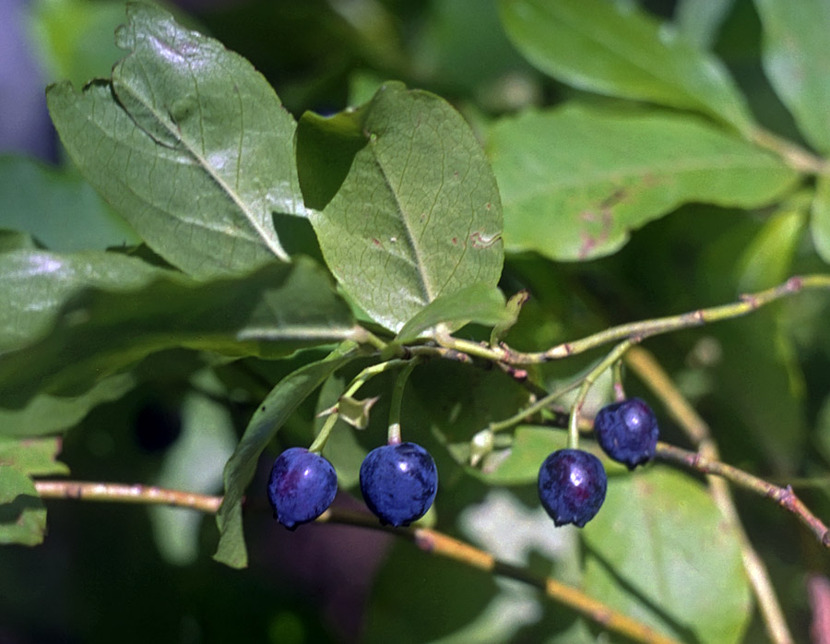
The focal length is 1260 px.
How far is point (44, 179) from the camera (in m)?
0.167
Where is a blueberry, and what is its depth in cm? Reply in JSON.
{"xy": [398, 483], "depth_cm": 12.4}
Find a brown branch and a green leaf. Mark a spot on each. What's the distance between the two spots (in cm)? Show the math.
Brown branch: at (125, 494), depth ≈ 14.7 cm
Green leaf: at (615, 176), depth ≈ 17.1 cm
Offset across the image ≈ 7.3 cm
Depth offset = 17.1 - 14.7 = 2.4 cm
Total distance = √(offset across the image² + depth offset²) = √(7.3² + 2.4²) = 7.7 cm
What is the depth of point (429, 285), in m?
0.129
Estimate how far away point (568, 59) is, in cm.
18.9
